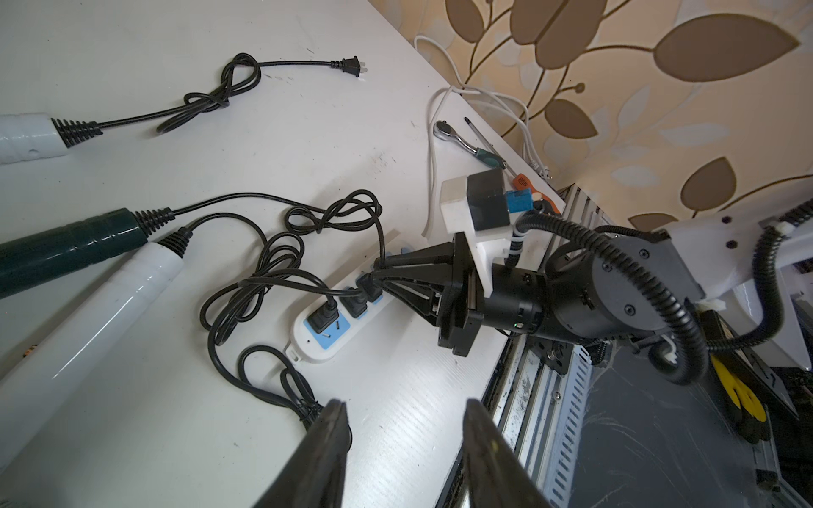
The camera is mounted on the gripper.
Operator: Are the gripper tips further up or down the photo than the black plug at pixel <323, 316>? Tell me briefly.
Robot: The gripper tips are further down in the photo.
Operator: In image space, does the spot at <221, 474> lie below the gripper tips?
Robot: Yes.
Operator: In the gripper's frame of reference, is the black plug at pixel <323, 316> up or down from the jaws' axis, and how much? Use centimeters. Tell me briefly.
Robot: The gripper should go 8.9cm down.
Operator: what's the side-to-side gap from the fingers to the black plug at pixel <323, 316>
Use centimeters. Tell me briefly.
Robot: 8.0cm left.
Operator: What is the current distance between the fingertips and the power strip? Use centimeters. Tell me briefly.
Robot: 20.0cm, roughly.
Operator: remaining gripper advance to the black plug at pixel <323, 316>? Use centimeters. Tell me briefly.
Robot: 15.9cm more.
